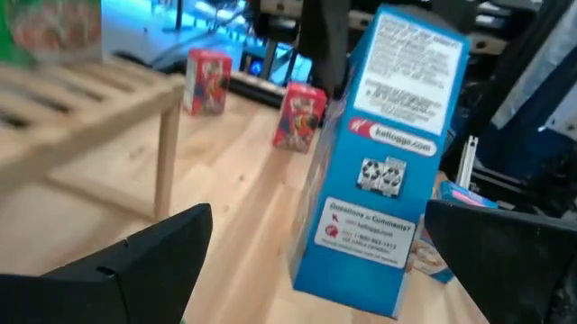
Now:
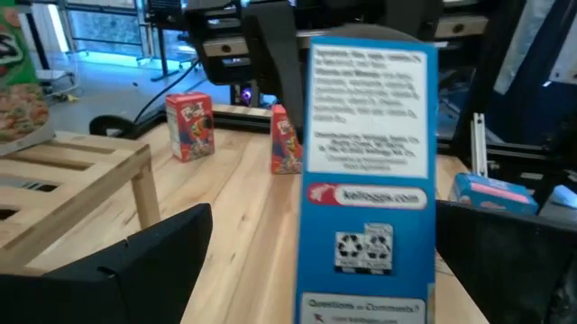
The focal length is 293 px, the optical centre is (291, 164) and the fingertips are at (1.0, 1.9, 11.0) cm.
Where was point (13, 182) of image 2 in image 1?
[65, 86]
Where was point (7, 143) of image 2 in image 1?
[65, 53]
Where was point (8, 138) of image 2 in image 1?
[66, 48]
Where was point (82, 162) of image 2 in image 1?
[127, 85]
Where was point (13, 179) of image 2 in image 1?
[65, 84]
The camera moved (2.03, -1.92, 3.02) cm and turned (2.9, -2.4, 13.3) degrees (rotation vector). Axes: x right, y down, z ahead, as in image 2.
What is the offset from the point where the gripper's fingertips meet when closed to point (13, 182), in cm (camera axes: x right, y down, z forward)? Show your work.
Match in image 1: (65, 86)
Lens distortion: small
With the camera's turn undone = (65, 86) rotated by (-2.9, 2.4, -13.3) degrees = (76, 154)
Disparity in x = 76 - 13 = 63 px
Pixels from centre = 76 - 291 = -215 px
Depth = (focal length * move right - pixels from centre * move ahead) / disparity = (293 * 2.03 - (-215) * 3.02) / 63 = (594.79 - (-649.3)) / 63 = 1244.09 / 63 = 19.7 cm
Right of the camera ≈ -19.0 cm
Down from the camera ≈ 1.2 cm
From the fingertips = (right, down, depth) - fingertips = (-19.0, 1.2, 19.7) - (1.0, 1.9, 11.0) = (-20.0, -0.7, 8.7) cm
Would closing now pinch that exact spot? no
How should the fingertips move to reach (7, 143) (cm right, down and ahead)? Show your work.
Match in image 1: (65, 53)
Lens distortion: small
With the camera's turn undone = (65, 53) rotated by (-2.9, 2.4, -13.3) degrees = (70, 123)
Disparity in x = 70 - 7 = 63 px
Pixels from centre = 70 - 291 = -221 px
Depth = (focal length * move right - pixels from centre * move ahead) / disparity = (293 * 2.03 - (-221) * 3.02) / 63 = (594.79 - (-667.42)) / 63 = 1262.21 / 63 = 20.0 cm
Right of the camera ≈ -19.6 cm
Down from the camera ≈ -1.5 cm
From the fingertips = (right, down, depth) - fingertips = (-19.6, -1.5, 20.0) - (1.0, 1.9, 11.0) = (-20.6, -3.4, 9.0) cm
Would closing now pinch that exact spot? no
